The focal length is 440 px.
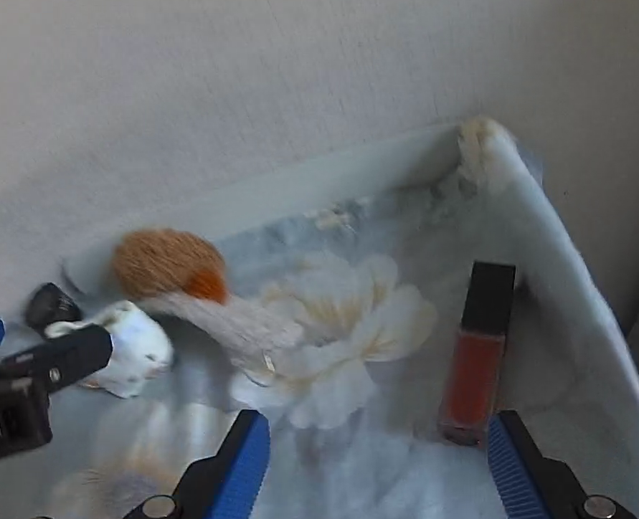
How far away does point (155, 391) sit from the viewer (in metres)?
0.20

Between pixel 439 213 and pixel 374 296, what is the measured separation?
0.199 ft

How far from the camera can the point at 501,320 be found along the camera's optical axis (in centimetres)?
16.2

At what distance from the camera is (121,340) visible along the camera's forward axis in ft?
0.62

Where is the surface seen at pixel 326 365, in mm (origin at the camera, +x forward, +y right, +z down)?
(188, 3, 46)

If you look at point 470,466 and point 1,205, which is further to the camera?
point 1,205

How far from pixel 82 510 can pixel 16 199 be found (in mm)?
176

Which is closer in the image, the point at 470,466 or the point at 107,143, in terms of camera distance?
the point at 470,466

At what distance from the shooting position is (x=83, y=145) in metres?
0.20

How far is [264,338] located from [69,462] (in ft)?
0.43

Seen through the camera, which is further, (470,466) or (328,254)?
(328,254)

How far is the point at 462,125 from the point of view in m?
0.21

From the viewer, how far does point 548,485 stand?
0.233ft

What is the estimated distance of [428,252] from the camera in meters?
0.21

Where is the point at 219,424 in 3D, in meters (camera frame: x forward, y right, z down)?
(0.184, -0.046, 0.072)

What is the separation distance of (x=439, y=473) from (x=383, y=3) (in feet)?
0.64

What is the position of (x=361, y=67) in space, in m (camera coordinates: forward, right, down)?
(0.190, 0.017, -0.090)

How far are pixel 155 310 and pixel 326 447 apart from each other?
0.11 metres

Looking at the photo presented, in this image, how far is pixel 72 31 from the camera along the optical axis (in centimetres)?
16.1

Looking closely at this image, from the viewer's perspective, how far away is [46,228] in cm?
23.4

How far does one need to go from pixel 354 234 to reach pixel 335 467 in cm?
12.0
